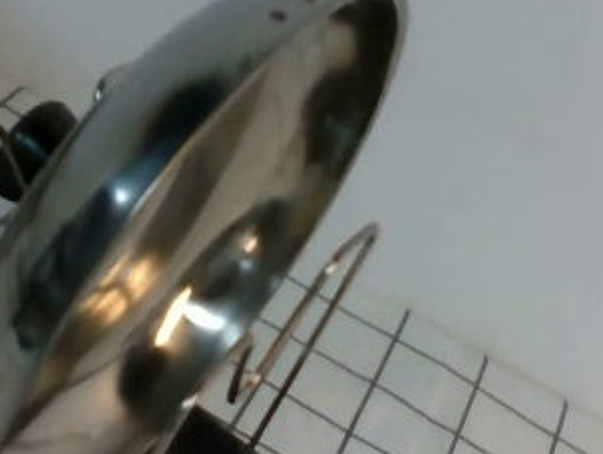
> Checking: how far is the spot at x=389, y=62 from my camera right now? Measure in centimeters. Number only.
41.5
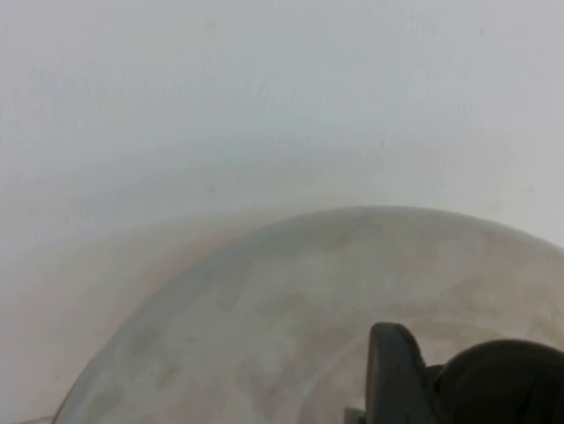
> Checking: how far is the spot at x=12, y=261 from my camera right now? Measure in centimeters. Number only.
27.3
